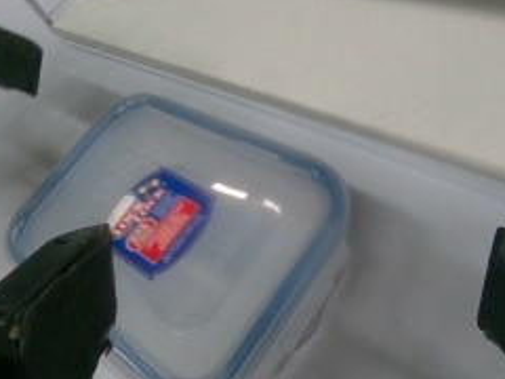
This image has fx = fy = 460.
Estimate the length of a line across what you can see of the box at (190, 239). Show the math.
True size ≈ 12.4 cm
Opposite edges: (80, 143), (304, 339)
Size in the image = √((304 - 80)² + (339 - 143)²) = 298 px
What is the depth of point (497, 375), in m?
0.154
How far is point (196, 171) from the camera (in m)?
0.170
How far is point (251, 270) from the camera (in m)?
0.144
